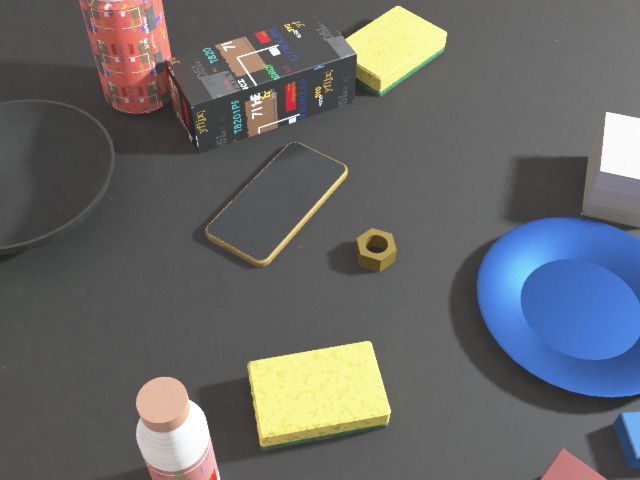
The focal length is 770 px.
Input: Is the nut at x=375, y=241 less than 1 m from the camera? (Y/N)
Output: Y
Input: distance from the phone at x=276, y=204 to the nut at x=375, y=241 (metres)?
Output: 0.100
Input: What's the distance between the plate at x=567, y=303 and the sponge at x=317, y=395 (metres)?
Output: 0.235
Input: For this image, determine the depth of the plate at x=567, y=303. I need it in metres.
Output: 0.656
